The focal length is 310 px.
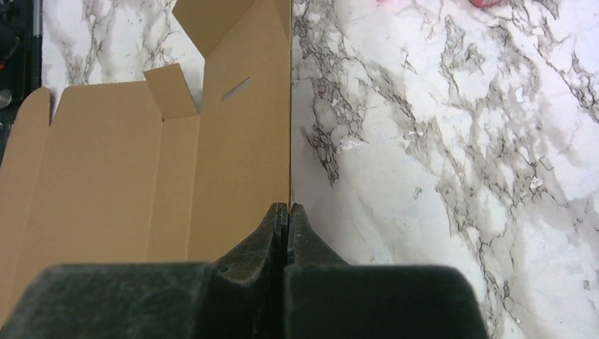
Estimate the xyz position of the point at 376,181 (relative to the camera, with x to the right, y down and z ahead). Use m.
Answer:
(0.076, 0.010, 0.307)

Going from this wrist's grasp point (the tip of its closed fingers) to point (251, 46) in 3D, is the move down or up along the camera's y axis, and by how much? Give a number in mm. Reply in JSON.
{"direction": "up", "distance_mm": 120}

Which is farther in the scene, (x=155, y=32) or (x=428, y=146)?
(x=155, y=32)

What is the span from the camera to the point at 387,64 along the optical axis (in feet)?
1.081

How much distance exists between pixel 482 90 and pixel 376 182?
0.139m

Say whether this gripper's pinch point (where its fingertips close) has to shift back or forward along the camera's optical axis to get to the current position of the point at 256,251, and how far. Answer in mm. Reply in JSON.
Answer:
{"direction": "back", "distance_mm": 63}

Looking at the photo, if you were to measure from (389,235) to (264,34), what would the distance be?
0.210 meters

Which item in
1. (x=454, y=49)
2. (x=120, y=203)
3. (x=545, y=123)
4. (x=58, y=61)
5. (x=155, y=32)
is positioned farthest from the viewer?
(x=58, y=61)

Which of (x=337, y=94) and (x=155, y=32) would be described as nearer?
(x=337, y=94)

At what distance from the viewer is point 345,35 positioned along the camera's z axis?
34.7 cm

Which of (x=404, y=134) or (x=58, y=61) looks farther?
(x=58, y=61)

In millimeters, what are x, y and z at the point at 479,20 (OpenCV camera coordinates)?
(186, -158, 317)

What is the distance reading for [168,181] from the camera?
34.3 centimetres

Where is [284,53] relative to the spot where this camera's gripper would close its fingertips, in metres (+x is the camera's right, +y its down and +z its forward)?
(-0.006, -0.097, 0.053)

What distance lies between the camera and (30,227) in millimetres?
365

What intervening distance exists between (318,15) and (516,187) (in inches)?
10.95

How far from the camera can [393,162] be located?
308 millimetres

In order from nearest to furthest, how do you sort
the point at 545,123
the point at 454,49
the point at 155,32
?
1. the point at 545,123
2. the point at 454,49
3. the point at 155,32

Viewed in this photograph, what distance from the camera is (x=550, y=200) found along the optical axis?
271 mm

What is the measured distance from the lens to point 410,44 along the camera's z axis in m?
0.329

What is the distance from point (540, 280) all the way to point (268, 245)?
0.930 ft

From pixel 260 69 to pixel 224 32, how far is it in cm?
10.0

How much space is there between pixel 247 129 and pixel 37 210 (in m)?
0.322

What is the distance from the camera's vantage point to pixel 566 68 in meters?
0.290

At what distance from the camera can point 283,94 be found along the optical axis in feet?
0.652

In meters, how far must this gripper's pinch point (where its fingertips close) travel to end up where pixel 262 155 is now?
0.073

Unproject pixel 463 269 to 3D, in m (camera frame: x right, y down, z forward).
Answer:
(0.147, 0.089, 0.275)
